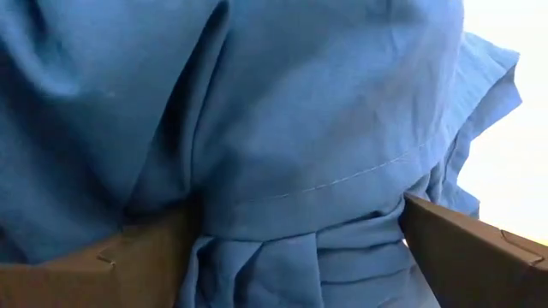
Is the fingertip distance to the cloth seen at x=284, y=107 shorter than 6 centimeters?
Yes
